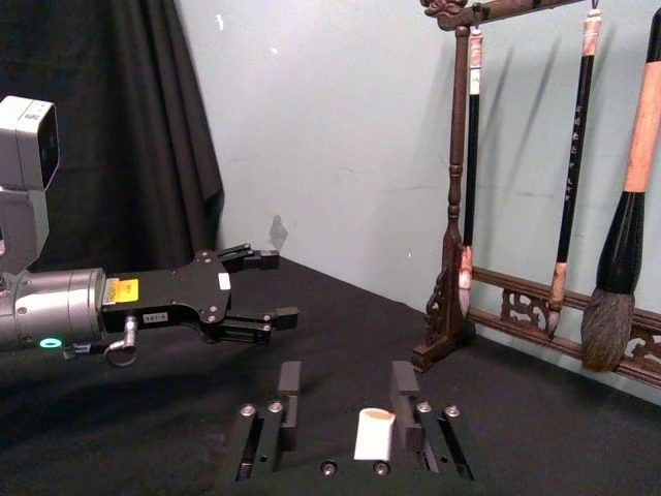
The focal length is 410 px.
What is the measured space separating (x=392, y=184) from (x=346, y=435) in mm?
327

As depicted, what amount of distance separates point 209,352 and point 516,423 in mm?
332

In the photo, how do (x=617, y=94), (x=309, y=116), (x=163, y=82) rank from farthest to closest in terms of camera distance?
1. (x=163, y=82)
2. (x=309, y=116)
3. (x=617, y=94)

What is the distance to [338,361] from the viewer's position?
450mm

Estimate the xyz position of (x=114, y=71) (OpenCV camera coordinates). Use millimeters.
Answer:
(-461, -380, 868)

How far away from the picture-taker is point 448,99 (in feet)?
1.496

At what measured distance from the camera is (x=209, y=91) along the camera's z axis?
90.2 cm

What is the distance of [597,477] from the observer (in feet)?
0.951

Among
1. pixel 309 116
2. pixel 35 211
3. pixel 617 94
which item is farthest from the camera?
pixel 309 116

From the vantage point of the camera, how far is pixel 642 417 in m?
0.340

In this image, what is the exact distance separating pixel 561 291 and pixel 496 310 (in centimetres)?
13.1

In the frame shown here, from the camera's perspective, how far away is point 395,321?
0.525m

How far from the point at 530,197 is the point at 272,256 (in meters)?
0.263

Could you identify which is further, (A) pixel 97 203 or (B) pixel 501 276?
(A) pixel 97 203

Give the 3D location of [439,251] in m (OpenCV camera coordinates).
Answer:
(0.140, 0.004, 0.513)

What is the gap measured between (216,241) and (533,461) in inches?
35.24

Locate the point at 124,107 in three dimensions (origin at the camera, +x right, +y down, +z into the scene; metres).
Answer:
(-0.448, -0.309, 0.888)

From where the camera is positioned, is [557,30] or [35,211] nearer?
[35,211]

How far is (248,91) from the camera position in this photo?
0.777 metres

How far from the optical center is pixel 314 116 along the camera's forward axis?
2.112 feet

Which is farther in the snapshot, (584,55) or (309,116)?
(309,116)

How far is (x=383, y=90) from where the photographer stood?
1.719ft

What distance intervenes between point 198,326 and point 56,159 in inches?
5.97
